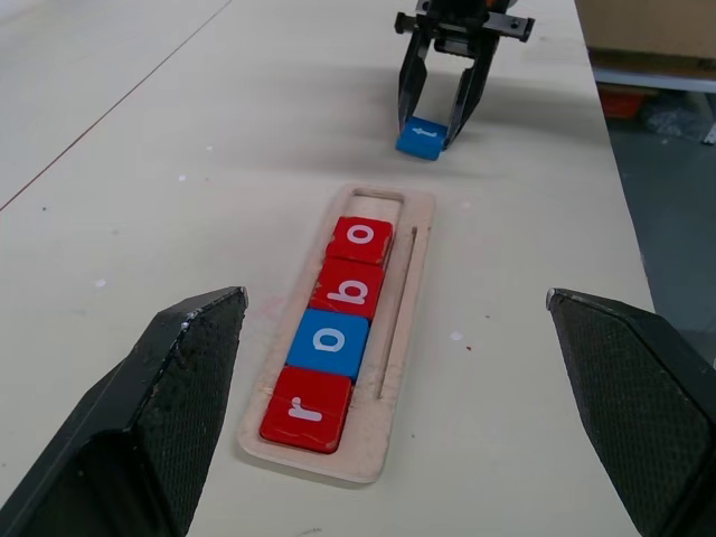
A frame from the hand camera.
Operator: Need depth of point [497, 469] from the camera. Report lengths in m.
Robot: 0.164 meters
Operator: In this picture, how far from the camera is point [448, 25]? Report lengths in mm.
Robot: 278 millimeters
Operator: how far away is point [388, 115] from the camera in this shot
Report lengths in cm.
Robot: 32.7 centimeters
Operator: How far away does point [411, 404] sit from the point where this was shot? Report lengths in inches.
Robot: 7.2 inches
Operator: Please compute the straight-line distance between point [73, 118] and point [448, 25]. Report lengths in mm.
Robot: 276 millimeters
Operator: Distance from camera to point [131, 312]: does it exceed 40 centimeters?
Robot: no
